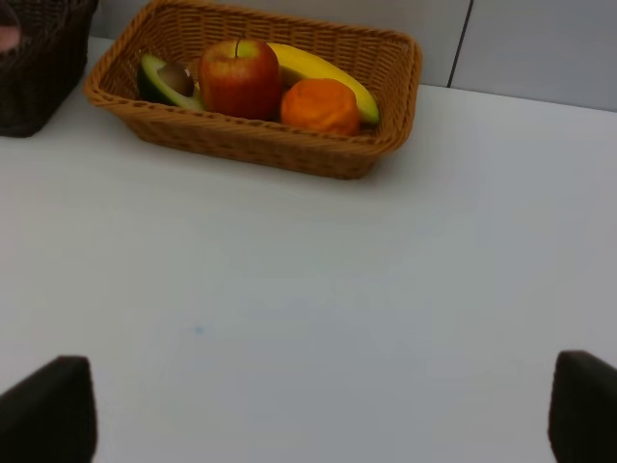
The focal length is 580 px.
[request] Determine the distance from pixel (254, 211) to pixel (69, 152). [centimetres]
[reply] 19.4
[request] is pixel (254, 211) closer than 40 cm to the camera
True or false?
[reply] False.
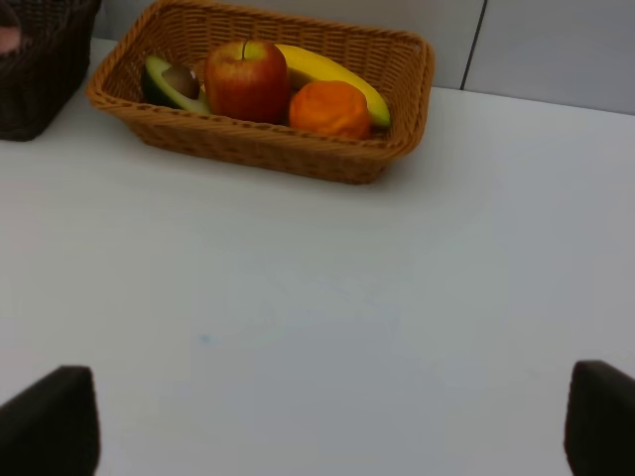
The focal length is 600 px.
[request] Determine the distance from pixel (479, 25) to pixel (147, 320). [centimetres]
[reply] 43.9
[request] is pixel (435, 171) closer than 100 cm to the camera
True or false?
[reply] True.
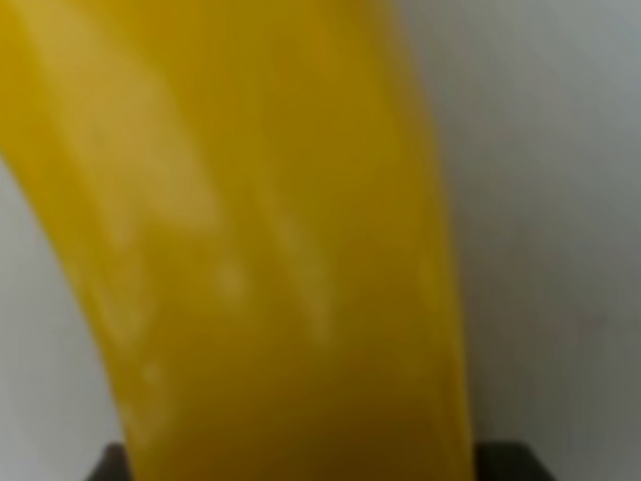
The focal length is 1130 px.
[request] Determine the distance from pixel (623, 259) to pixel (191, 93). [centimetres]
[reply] 5.7
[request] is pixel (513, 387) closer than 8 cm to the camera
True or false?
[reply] False.
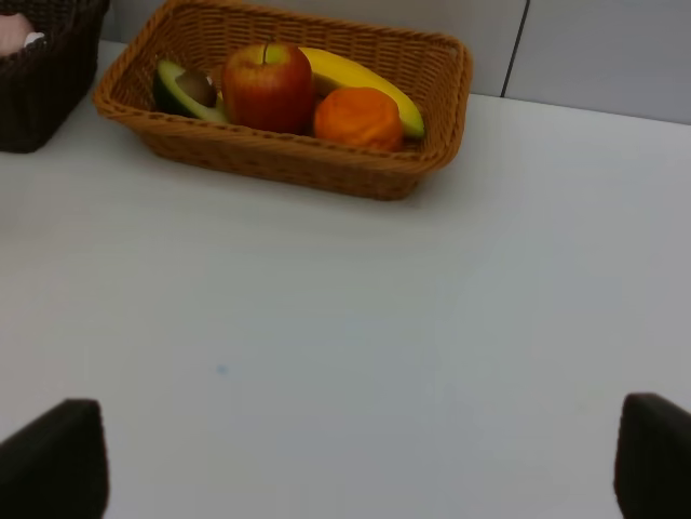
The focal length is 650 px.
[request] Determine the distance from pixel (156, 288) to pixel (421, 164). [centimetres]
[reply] 21.9
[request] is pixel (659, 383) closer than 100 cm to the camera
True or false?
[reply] True.
